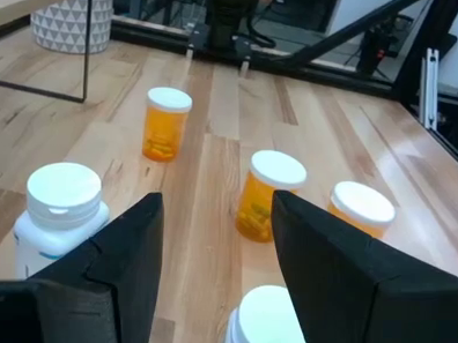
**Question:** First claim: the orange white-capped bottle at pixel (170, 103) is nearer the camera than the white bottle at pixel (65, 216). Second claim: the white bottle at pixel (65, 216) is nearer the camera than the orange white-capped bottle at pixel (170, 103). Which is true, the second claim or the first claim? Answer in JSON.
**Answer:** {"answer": "the second claim"}

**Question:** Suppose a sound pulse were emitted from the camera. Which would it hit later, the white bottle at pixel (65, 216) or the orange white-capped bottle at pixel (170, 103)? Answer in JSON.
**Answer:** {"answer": "the orange white-capped bottle"}

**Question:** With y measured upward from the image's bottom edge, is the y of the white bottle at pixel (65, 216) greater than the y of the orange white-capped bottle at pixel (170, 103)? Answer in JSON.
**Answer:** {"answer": "no"}

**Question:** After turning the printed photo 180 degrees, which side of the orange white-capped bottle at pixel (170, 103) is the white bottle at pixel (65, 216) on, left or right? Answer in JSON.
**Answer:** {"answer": "right"}

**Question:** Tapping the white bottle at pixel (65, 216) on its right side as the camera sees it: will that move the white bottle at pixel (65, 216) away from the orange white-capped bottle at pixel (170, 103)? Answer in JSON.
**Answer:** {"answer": "yes"}

